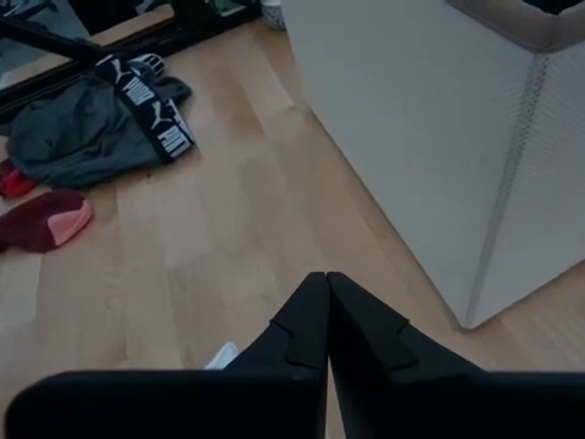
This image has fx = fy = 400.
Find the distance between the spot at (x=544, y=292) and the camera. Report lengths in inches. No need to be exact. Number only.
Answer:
11
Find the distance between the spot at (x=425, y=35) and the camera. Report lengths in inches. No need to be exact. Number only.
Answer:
6
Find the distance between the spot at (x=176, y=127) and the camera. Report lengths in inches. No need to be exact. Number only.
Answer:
17
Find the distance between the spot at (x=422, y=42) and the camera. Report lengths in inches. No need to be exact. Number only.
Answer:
6
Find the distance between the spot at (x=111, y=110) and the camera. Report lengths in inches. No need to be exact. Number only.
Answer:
19
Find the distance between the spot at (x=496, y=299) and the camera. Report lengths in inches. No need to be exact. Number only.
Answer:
9
